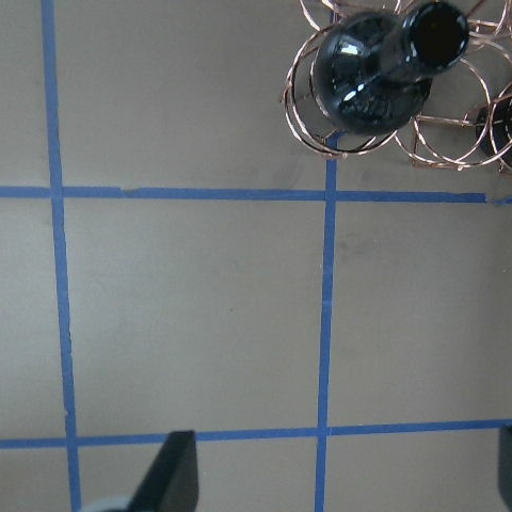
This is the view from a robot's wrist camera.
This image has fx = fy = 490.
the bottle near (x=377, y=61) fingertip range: 19.0 cm.
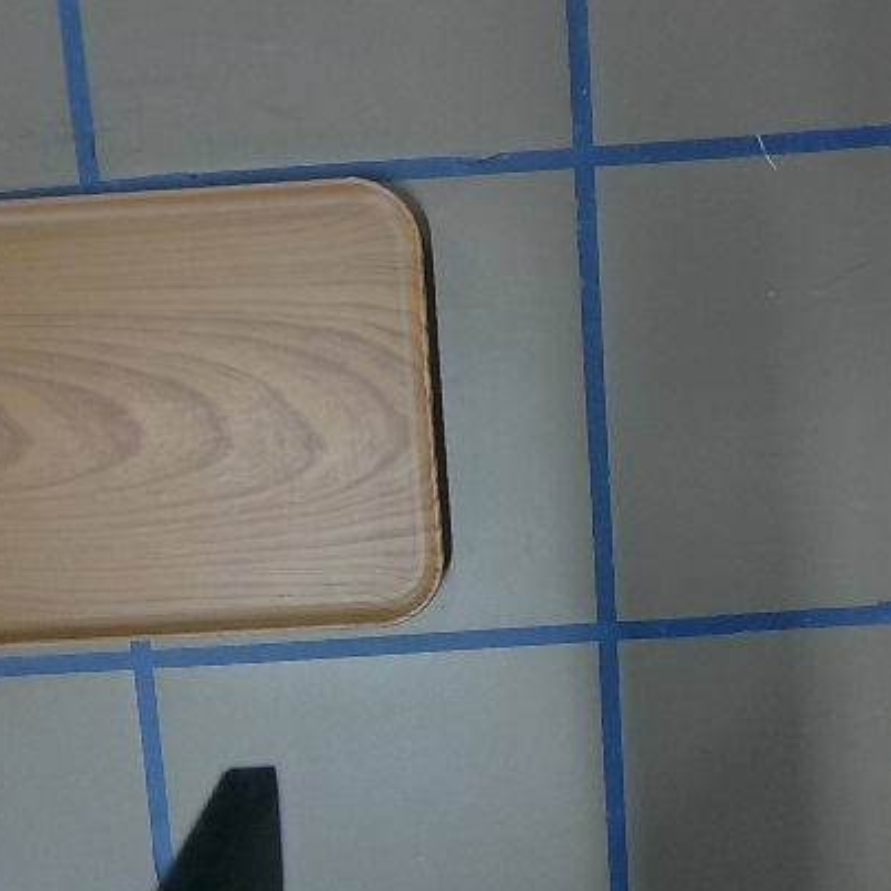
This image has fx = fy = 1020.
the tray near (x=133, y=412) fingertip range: 40.9 cm.
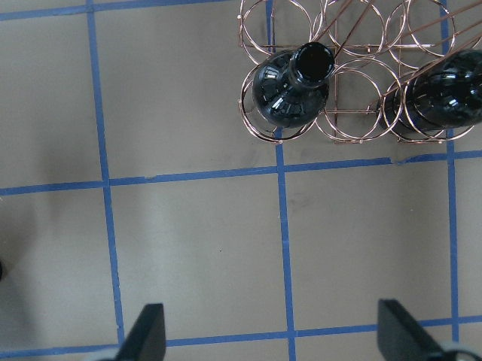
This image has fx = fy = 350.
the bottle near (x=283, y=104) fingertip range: 19.6 cm.
